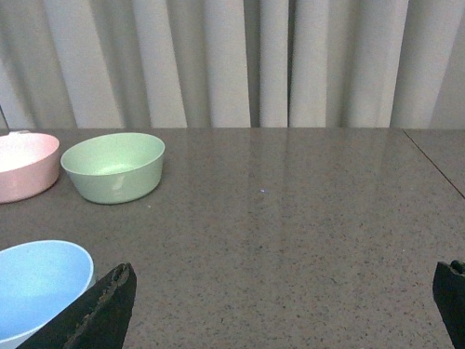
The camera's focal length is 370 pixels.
Going 20 in along the direction the fingers point: short of the green bowl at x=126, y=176 still? -> nope
Checking alignment with the green bowl: does the arm go left or right? -> left
